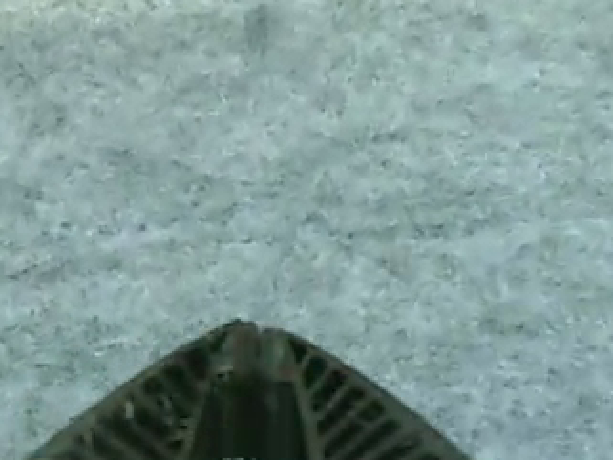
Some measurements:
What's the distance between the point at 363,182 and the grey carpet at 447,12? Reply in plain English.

I'd say 46 millimeters.

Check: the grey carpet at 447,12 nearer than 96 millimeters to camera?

no

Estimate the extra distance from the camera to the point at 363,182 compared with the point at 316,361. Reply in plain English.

61 millimeters more distance.

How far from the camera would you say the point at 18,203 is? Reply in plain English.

180 millimeters or so.

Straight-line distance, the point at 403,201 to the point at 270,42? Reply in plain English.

Straight line: 47 millimeters.

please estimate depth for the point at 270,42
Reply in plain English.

I'd estimate 190 millimeters.

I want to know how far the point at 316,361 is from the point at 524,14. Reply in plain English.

Close to 111 millimeters.

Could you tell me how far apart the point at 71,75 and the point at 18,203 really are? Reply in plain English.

My estimate is 31 millimeters.

